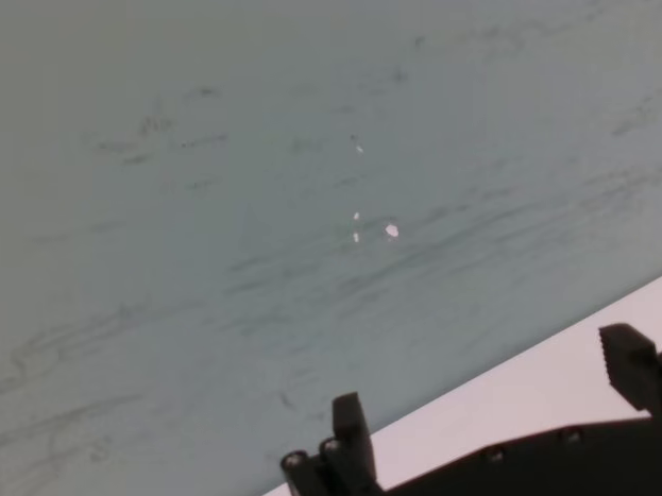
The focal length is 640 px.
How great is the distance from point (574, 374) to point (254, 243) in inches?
9.00

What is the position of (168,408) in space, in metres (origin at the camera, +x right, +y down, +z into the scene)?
(-0.095, 0.094, 0.375)

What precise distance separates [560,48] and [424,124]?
12.6cm

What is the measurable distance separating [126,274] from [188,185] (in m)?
0.061

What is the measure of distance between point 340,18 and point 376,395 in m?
0.244

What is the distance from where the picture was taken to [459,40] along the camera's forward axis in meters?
0.429

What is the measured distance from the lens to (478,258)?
0.454 metres

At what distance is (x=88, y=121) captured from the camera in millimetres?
343

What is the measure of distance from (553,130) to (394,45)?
14.1cm

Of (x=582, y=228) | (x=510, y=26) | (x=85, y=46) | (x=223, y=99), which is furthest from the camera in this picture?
(x=582, y=228)

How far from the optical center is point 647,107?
50.5cm

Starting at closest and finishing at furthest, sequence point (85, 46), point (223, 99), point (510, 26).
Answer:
point (85, 46) → point (223, 99) → point (510, 26)

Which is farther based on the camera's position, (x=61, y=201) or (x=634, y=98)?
(x=634, y=98)

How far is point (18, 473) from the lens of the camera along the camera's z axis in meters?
0.346

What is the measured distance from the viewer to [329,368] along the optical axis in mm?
415

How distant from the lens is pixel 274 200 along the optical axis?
1.273ft

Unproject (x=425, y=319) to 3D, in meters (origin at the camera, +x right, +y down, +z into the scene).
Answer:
(0.066, 0.049, 0.441)

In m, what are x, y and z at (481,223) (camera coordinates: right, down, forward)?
(0.107, -0.017, 0.451)

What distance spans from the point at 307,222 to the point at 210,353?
99mm

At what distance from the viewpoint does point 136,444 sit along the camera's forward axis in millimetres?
369

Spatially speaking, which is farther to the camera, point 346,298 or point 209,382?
point 346,298

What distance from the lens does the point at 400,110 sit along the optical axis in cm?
41.7

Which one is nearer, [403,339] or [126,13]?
[126,13]
